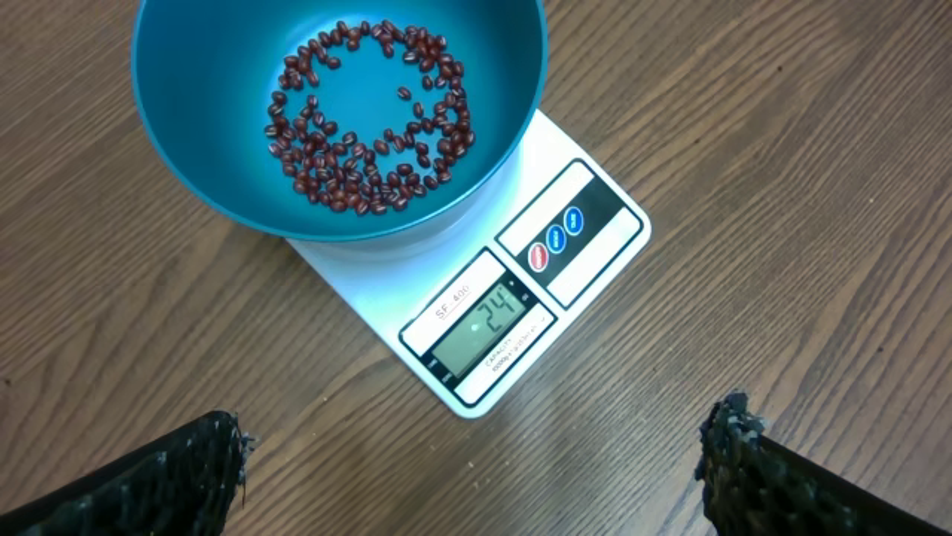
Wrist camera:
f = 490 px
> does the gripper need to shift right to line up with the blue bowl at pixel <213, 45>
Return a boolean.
false
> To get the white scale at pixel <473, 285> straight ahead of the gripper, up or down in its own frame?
down
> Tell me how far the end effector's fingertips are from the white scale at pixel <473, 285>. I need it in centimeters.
about 16.6 cm
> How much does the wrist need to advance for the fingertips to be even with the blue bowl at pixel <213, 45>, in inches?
about 7.2 in
